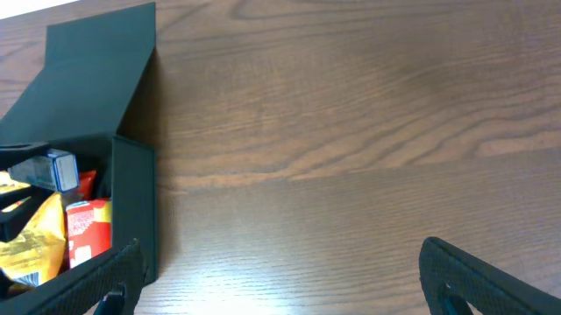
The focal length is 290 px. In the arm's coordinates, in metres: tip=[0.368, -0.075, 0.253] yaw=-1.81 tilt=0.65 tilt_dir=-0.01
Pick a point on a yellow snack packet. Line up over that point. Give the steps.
Yellow snack packet: pixel (31, 255)
Going straight down, the gripper lands at: (315, 228)
Error right in the image ≈ -0.328 m
Error up in the image ≈ -0.033 m
Image right, in the arm's axes = (cos(yaw), sin(yaw)) = (cos(-1.81), sin(-1.81)) = (-0.237, -0.972)
Image up, in the arm's axes = (-sin(yaw), cos(yaw)) = (0.972, -0.237)
Move = error right × image right + error up × image up = -0.328 × (-0.237, -0.972) + (-0.033) × (0.972, -0.237) = (0.046, 0.327) m
Goal = tip + move = (0.368, -0.075) + (0.046, 0.327) = (0.414, 0.252) m
Length of the move = √(0.046² + 0.327²) = 0.330 m
Lined up before moving (within 0.02 m)? 0.330 ≥ 0.02, so no
